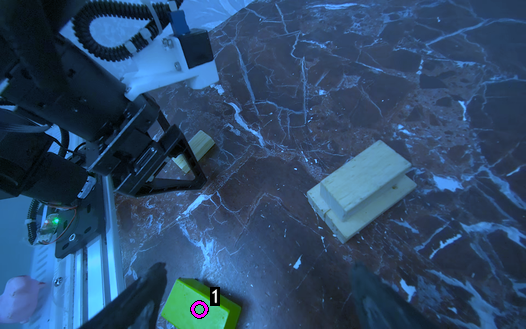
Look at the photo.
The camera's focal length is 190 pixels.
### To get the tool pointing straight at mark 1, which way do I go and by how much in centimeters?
left: 4.7 cm, then down: 8.8 cm

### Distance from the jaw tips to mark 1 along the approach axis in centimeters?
2.9 cm

